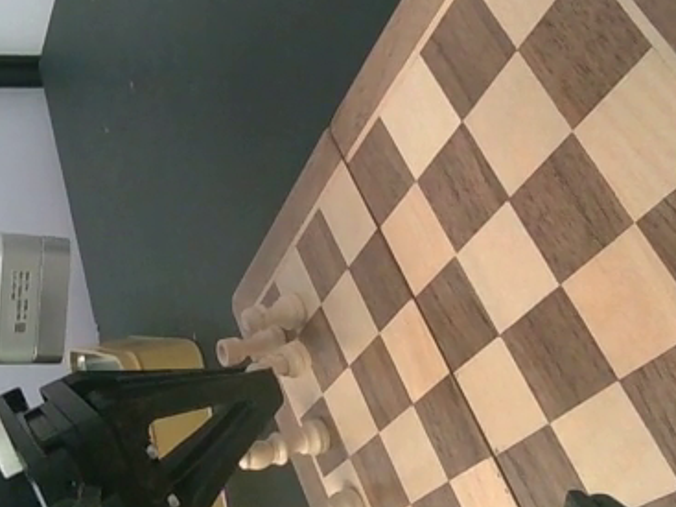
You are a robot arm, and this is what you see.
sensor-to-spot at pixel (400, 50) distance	251 mm
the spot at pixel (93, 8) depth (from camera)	624 mm
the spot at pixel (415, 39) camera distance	244 mm
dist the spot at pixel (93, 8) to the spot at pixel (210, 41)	250 mm
